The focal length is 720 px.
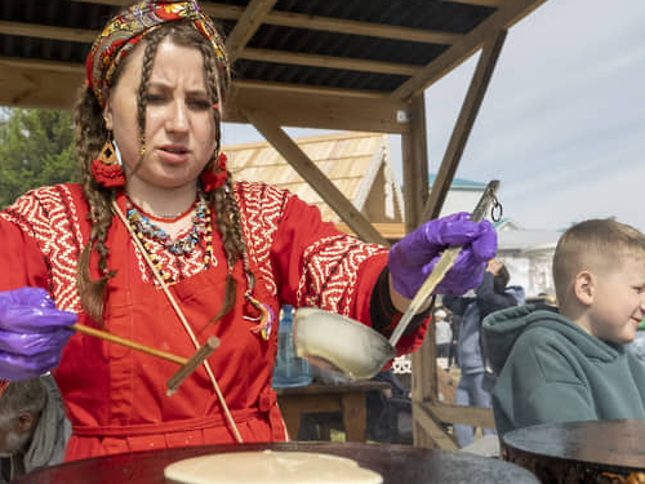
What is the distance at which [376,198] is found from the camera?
34.6 ft

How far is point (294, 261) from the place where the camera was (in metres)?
1.59

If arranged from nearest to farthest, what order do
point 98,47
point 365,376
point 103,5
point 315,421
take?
1. point 365,376
2. point 98,47
3. point 103,5
4. point 315,421

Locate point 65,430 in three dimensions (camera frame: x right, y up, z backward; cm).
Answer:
(-94, -69, -261)

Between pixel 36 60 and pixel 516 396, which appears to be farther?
pixel 36 60

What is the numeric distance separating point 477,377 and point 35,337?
19.1ft

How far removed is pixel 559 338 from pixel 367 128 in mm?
3704

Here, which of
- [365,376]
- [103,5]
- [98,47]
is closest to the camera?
[365,376]

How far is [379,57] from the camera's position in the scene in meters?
5.13

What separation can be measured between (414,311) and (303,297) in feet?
1.29

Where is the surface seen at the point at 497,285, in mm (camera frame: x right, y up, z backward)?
(1563, -395, -6443)

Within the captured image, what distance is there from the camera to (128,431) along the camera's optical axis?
4.30 ft

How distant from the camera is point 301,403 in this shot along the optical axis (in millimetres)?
4672

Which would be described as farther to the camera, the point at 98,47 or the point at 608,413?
the point at 608,413

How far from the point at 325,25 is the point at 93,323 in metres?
3.51

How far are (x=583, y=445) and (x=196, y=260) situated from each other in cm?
81

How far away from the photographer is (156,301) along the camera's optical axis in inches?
54.8

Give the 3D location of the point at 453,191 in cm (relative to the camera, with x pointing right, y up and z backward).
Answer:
(652, 249, -3609)

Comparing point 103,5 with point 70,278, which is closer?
point 70,278

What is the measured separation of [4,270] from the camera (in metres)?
1.35

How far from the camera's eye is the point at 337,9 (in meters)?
4.43

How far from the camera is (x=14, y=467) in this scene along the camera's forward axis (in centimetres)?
284

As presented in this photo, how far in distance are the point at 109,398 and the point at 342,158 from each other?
904cm
